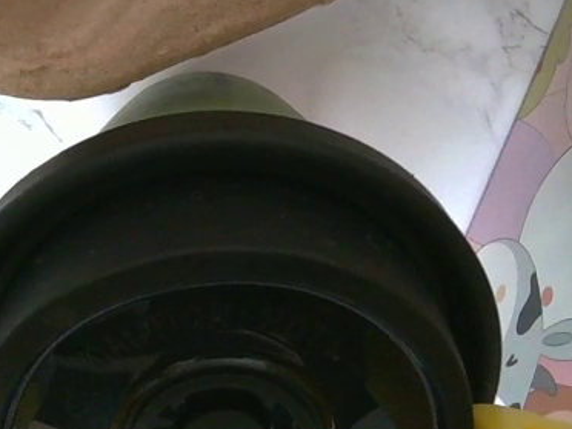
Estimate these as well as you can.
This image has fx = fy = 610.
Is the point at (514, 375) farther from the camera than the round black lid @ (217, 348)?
Yes.
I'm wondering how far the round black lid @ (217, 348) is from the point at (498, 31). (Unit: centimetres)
15.4 cm.
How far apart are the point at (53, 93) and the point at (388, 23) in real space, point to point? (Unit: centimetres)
11.5 cm.
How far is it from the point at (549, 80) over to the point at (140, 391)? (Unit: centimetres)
16.2 cm.
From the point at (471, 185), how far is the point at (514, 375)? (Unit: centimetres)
6.3 cm.
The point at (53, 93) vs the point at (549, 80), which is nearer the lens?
The point at (53, 93).
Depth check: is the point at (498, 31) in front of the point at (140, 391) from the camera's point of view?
No.
